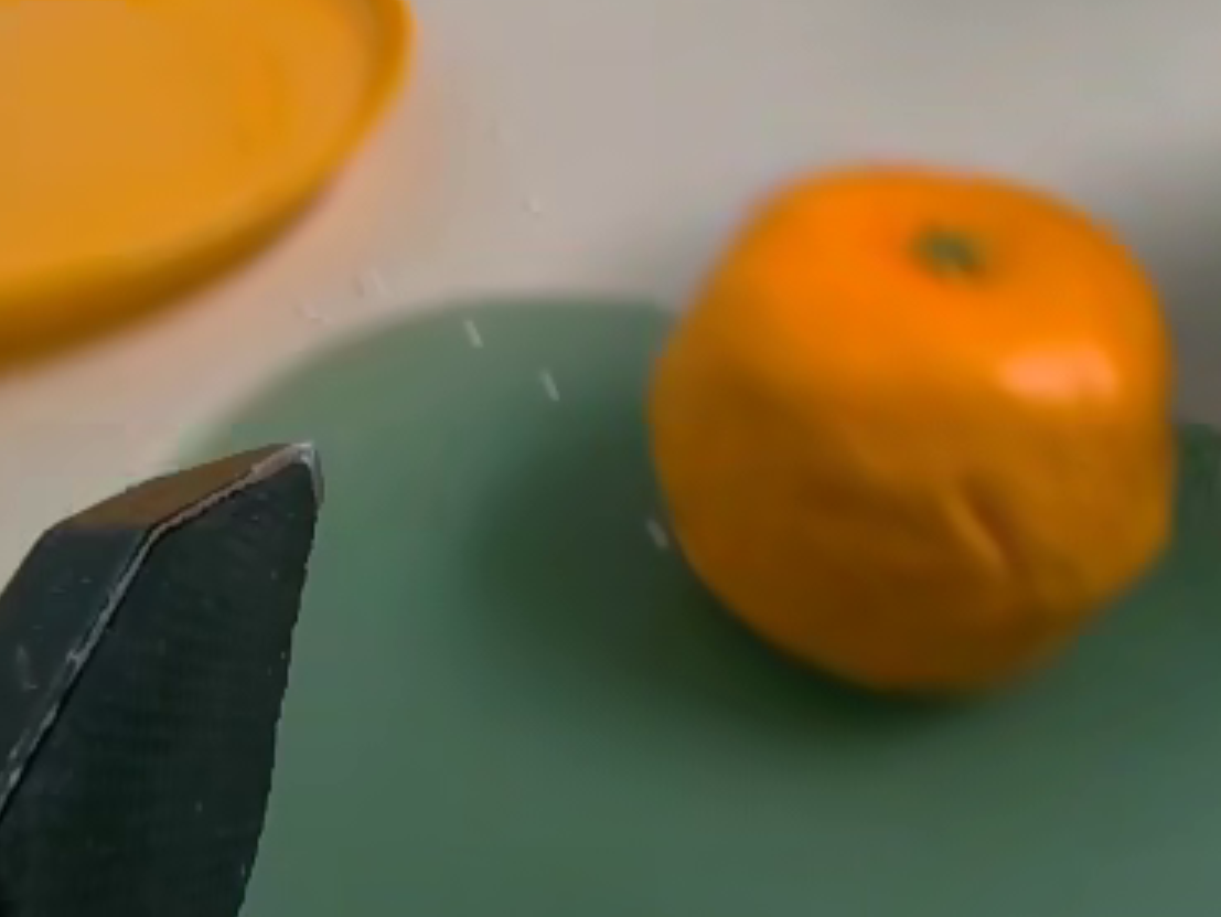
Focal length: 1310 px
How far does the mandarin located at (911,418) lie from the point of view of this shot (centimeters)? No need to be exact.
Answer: 15
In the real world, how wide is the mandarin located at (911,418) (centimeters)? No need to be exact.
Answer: 7
